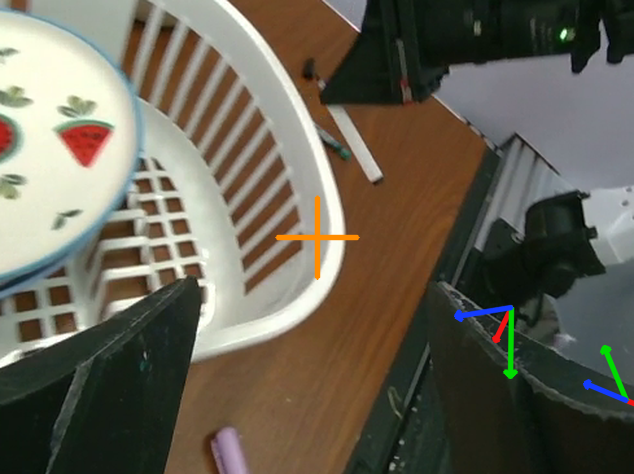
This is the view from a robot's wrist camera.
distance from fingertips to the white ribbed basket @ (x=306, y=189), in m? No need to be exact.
0.21 m

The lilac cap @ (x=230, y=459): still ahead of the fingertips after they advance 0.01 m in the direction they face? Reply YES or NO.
YES

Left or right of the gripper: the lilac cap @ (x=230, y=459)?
left

